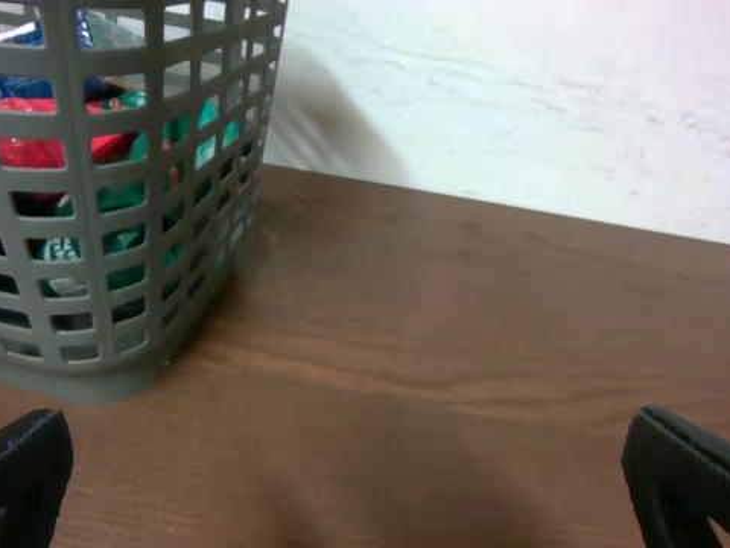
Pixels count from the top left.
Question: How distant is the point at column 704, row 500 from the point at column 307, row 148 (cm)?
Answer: 58.1cm

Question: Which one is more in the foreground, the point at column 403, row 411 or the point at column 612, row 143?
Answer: The point at column 403, row 411

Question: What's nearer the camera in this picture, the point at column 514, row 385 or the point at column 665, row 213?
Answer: The point at column 514, row 385

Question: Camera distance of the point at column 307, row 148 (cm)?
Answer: 60.9cm

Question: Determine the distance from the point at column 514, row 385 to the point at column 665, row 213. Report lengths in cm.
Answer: 40.0cm

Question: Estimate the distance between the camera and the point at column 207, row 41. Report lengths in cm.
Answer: 22.7cm

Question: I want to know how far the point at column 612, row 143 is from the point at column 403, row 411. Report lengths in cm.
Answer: 43.5cm

